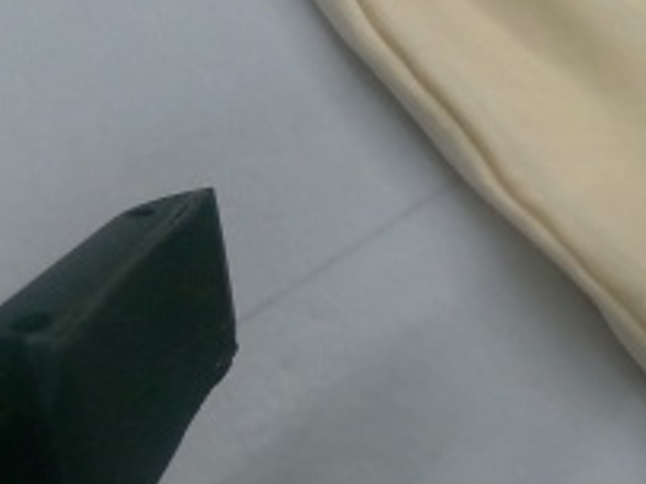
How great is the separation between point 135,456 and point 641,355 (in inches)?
3.98

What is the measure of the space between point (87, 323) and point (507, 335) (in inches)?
3.80

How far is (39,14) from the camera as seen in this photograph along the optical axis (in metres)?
0.194

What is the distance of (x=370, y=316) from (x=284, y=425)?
0.029 metres

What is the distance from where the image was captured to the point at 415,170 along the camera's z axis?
167 millimetres

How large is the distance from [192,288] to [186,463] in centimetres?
5.8

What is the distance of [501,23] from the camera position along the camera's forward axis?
167 mm

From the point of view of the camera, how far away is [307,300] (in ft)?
0.500

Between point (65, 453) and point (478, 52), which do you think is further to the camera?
point (478, 52)

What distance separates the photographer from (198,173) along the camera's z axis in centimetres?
16.9

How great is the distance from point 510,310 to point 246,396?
0.194 ft

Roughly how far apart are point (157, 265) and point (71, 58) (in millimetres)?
119

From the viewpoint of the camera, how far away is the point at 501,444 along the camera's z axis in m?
0.134

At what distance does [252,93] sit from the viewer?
0.591ft

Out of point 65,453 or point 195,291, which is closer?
point 65,453

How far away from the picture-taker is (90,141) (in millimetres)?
175

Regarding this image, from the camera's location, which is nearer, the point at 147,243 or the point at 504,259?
the point at 147,243

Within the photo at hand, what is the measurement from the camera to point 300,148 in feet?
0.564

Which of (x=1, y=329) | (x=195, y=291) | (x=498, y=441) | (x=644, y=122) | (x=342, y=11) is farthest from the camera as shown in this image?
(x=342, y=11)

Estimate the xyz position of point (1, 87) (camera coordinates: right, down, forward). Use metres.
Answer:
(-0.074, -0.036, 0.183)

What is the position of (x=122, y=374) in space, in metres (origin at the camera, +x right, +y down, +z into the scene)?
(-0.021, 0.014, 0.079)

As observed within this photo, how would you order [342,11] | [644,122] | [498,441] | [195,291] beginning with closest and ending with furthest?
[195,291], [498,441], [644,122], [342,11]

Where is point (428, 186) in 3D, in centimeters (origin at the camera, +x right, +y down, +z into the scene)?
(2.6, -1.3, 16.5)
